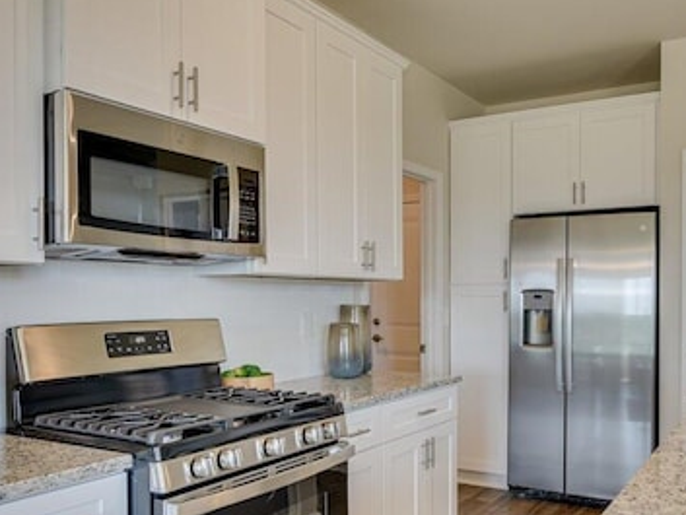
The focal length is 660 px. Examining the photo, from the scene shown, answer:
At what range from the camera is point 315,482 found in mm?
1979

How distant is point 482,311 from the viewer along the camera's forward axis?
13.7 feet

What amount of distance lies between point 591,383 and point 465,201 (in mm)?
1444

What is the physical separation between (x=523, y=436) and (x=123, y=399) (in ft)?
8.54

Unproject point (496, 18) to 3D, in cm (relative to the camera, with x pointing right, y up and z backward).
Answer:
(80, 122, -339)

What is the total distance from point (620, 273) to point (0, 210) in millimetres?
3036

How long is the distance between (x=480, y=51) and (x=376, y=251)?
1565 millimetres

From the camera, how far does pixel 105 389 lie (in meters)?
2.10

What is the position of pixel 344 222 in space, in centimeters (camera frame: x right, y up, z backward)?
(2, 14, -286)

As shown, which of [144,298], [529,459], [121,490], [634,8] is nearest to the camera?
[121,490]

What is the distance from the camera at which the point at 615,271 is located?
359 cm

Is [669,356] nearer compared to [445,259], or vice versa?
[669,356]

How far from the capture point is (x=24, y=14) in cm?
179

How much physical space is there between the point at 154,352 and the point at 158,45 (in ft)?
3.15

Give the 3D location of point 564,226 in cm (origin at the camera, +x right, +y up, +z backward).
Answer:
(132, 18, -378)

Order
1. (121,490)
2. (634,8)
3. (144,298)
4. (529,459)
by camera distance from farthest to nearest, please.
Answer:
(529,459) → (634,8) → (144,298) → (121,490)

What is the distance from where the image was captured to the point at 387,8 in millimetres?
3359

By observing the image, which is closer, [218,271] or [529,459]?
[218,271]

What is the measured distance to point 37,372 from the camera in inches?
76.3

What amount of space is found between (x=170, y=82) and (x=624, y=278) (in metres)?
2.65

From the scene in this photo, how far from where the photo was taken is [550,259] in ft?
12.5

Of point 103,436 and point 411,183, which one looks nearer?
point 103,436

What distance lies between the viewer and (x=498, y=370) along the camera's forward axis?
160 inches
